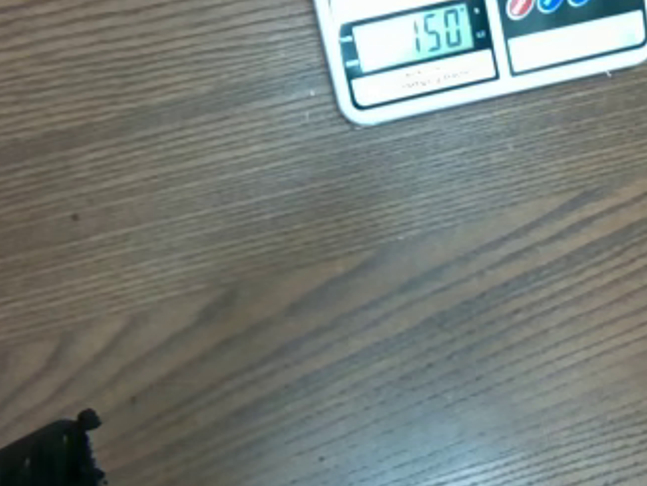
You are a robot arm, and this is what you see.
**Question:** What is the range offset of point (x=305, y=437) behind the scale at pixel (x=470, y=18)?
[A] 43mm [B] 82mm
**Answer:** A

**Question:** What depth does the camera see point (x=277, y=403) at?
[A] 149mm [B] 325mm [C] 69mm [D] 706mm
**Answer:** B

**Question:** Camera distance of point (x=259, y=168)?
[A] 312mm [B] 1212mm [C] 615mm
**Answer:** A

**Question:** How far would I have to move to get from point (x=259, y=168) to the scale at pixel (x=470, y=18) in a straight line?
[A] 527mm [B] 57mm [C] 119mm [D] 251mm
**Answer:** C

**Question:** Estimate the camera's range to point (x=237, y=485).
[A] 154mm [B] 72mm [C] 330mm [D] 34mm
**Answer:** C

**Question:** What is the direct line distance between point (x=632, y=120) and point (x=277, y=403)?
[A] 72mm [B] 224mm [C] 127mm [D] 393mm
**Answer:** B

**Question:** Estimate the real-world distance between point (x=285, y=351) and point (x=305, y=437).
[A] 45mm [B] 24mm [C] 13mm [D] 82mm
**Answer:** A

